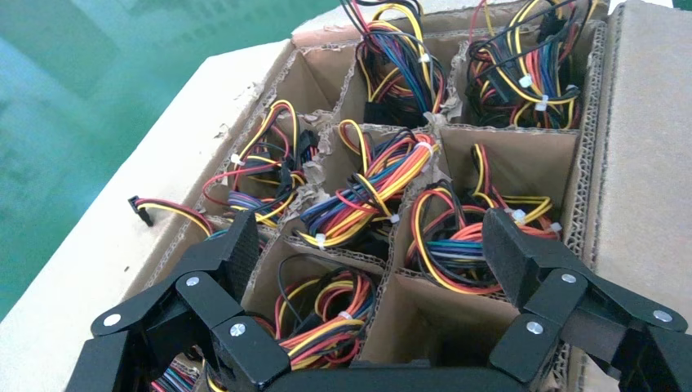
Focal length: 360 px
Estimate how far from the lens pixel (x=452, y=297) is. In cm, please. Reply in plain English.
Estimated at 18.4 centimeters.
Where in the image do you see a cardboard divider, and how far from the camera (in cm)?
(x=411, y=282), 18.8 centimeters
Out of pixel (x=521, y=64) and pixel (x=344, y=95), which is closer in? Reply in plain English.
Pixel (x=521, y=64) is closest.
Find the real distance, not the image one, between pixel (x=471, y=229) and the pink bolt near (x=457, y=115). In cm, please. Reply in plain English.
This image doesn't seem to have a pink bolt in it.
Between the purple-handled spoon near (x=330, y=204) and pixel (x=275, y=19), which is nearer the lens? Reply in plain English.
I can't find the purple-handled spoon in this picture.
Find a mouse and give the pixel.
I don't see the mouse anywhere in the frame.
